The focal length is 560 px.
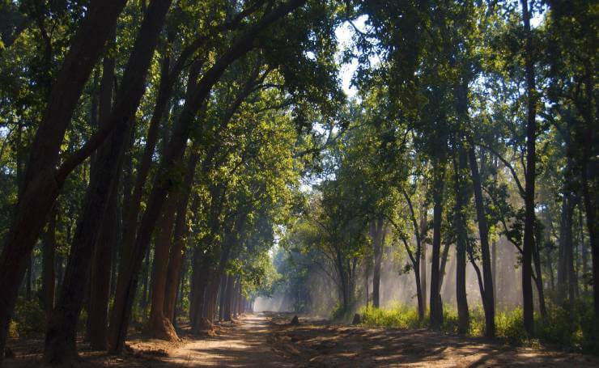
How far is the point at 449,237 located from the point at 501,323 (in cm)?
589

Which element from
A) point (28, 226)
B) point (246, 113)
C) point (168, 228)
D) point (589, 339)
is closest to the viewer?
point (28, 226)

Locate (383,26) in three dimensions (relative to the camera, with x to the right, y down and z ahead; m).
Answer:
(2.27, -4.27, 15.16)

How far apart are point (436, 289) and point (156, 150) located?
17.2 m

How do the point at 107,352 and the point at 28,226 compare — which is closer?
the point at 28,226

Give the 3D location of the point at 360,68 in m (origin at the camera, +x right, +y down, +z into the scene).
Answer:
(1.78, -3.36, 16.28)

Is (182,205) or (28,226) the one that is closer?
(28,226)

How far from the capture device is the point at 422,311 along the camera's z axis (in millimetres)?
33938

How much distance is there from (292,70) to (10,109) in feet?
37.3

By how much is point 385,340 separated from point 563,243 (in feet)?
77.1

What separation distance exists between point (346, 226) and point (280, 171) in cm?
1762

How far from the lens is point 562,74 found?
18938mm

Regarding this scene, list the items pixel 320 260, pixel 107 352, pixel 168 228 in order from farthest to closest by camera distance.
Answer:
pixel 320 260 > pixel 168 228 > pixel 107 352

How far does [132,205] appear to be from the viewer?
1587 centimetres

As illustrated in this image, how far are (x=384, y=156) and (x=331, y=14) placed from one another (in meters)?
6.46

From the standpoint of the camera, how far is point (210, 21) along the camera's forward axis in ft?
54.4

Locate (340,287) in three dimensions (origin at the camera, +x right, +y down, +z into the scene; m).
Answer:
(4.49, 11.39, 61.62)

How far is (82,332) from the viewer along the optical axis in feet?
77.8

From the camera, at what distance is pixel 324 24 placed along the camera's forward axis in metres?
16.8

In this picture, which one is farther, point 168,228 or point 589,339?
point 168,228

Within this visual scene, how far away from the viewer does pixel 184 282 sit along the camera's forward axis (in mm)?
52375

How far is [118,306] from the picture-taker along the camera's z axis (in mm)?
14258

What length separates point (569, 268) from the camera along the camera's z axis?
33.6m
